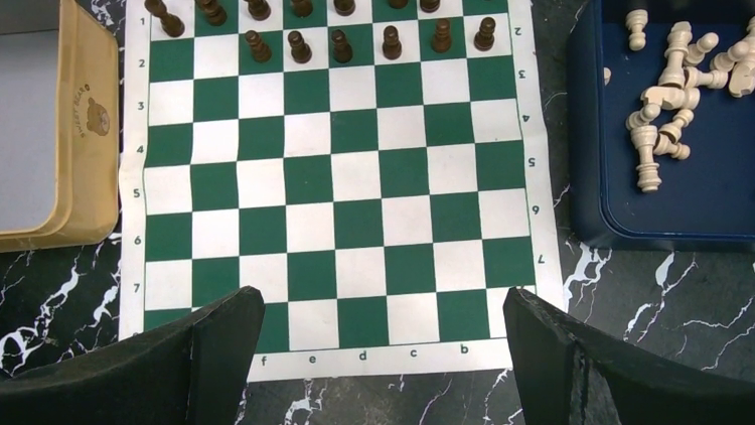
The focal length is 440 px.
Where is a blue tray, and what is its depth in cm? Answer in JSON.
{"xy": [753, 135], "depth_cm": 33.2}
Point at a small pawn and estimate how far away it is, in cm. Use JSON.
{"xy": [706, 44], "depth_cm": 31.9}
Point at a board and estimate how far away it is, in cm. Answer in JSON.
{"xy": [335, 185], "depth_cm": 33.7}
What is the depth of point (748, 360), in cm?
31.4
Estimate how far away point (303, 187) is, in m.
0.337
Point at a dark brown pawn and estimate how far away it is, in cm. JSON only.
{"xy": [300, 50], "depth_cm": 34.0}
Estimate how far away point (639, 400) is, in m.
0.067
